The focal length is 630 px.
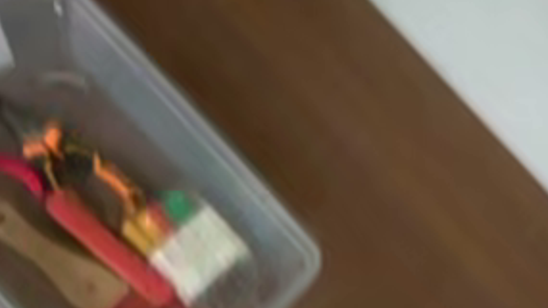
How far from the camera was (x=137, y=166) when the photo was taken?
23.19 inches

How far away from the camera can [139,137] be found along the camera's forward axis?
601 mm

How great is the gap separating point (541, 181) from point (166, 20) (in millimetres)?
439

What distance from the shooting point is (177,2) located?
66.8 cm

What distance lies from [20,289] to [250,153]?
223mm

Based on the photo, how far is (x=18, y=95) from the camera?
59.5 centimetres

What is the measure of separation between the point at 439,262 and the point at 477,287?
47 mm

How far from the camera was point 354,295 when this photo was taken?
1.890 feet

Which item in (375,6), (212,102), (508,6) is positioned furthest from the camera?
(375,6)

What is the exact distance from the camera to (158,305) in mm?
527

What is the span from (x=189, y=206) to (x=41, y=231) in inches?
4.60

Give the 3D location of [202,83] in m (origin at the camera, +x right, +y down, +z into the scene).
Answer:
(-0.066, -0.069, 0.636)

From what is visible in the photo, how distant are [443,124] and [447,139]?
0.019 metres

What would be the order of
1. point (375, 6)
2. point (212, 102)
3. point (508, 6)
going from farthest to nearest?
1. point (375, 6)
2. point (212, 102)
3. point (508, 6)

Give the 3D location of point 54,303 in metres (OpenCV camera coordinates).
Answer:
(-0.170, 0.119, 0.530)

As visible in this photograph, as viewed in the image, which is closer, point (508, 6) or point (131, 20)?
point (508, 6)

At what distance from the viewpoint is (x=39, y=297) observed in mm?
530

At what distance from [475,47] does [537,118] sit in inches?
3.91

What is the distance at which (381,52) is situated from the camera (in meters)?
0.695

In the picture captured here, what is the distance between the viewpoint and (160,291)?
52.0cm

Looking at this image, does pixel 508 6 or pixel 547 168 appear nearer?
pixel 508 6

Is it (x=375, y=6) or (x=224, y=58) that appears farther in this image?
(x=375, y=6)

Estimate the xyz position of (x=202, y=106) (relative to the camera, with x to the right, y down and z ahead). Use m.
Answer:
(-0.065, -0.045, 0.626)
